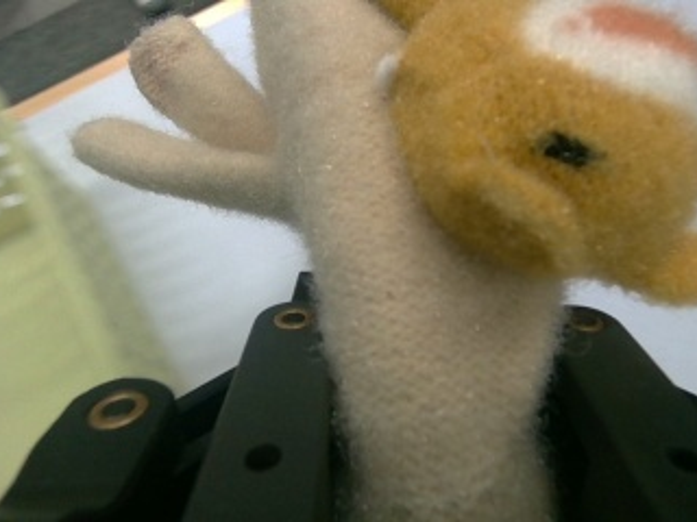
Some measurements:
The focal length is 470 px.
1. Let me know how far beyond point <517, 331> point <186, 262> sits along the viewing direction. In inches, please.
The extra depth of point <186, 262> over point <517, 331> is 7.9 in.
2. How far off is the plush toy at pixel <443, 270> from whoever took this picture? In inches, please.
Measured from the camera, the plush toy at pixel <443, 270> is 2.6 in away.
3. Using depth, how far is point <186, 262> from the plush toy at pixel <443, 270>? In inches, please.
The actual distance between point <186, 262> and the plush toy at pixel <443, 270> is close to 8.9 in.
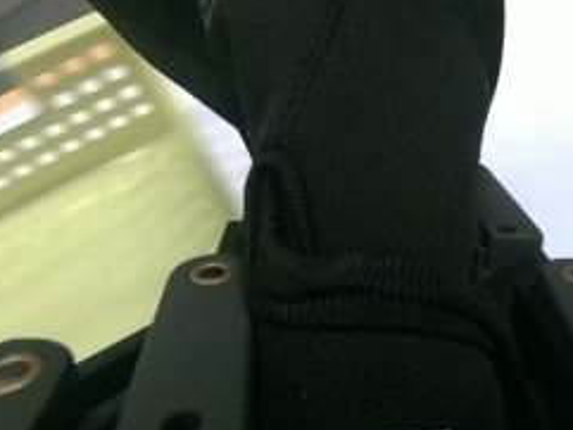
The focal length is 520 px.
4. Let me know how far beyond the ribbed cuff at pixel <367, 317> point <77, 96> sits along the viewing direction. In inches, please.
The extra depth of point <77, 96> over the ribbed cuff at pixel <367, 317> is 8.7 in.
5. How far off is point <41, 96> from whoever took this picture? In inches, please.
Measured from the camera, point <41, 96> is 11.1 in away.
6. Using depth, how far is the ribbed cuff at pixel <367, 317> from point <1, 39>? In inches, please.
The actual distance between the ribbed cuff at pixel <367, 317> and point <1, 39> is close to 66.4 in.
